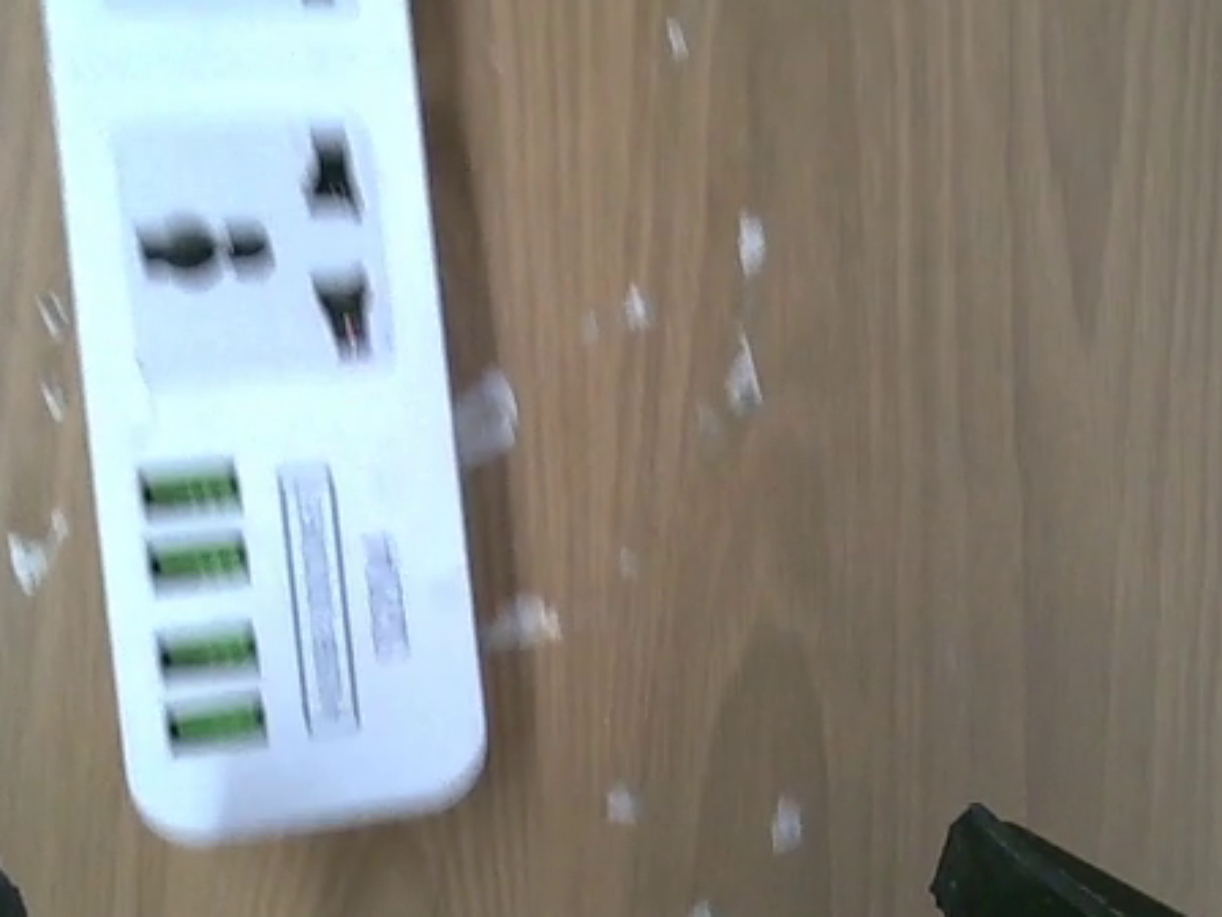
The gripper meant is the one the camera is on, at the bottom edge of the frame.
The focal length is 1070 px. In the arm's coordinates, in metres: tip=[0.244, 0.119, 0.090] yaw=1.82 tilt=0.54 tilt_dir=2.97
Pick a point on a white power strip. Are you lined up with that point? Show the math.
White power strip: at (246, 199)
Spot straight below the gripper: (390, 772)
Error right in the picture: about -0.020 m
Error up in the picture: about 0.078 m
Picture right, in the arm's axes = (cos(yaw), sin(yaw)) = (cos(1.82), sin(1.82)) = (-0.247, 0.969)
Picture up, in the arm's axes = (-sin(yaw), cos(yaw)) = (-0.969, -0.247)
Move = error right * picture right + error up * picture up = -0.020 * (-0.247, 0.969) + 0.078 * (-0.969, -0.247) = (-0.071, -0.039) m
Goal = tip + move = (0.244, 0.119) + (-0.071, -0.039) = (0.173, 0.080) m
Length of the move = sqrt((-0.071)^2 + (-0.039)^2) = 0.081 m
Lined up (within 0.02 m)? 0.081 >= 0.02, so no
